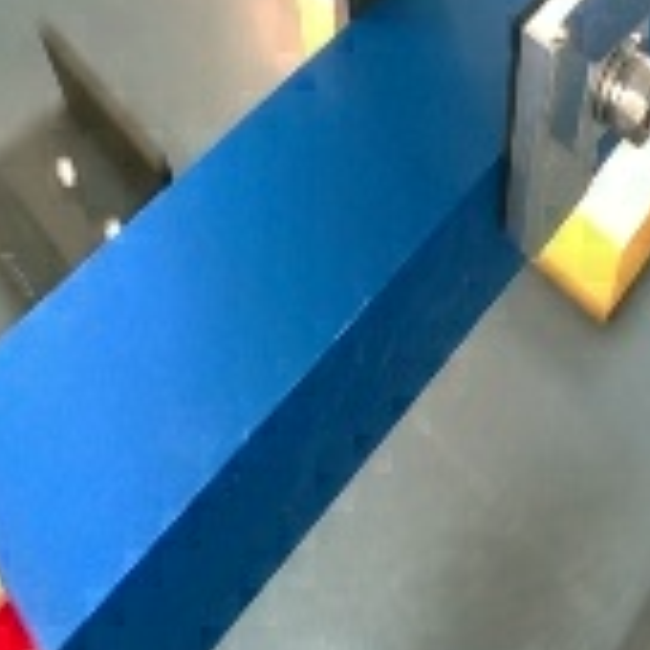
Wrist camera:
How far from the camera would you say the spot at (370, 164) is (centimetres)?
About 12.4 centimetres.
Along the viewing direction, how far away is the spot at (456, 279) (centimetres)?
Around 12.7 centimetres.
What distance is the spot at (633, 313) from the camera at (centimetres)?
Around 37.4 centimetres.
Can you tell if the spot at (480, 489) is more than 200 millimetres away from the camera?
Yes.
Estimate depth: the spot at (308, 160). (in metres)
0.126 metres or so.
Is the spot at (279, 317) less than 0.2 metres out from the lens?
Yes.
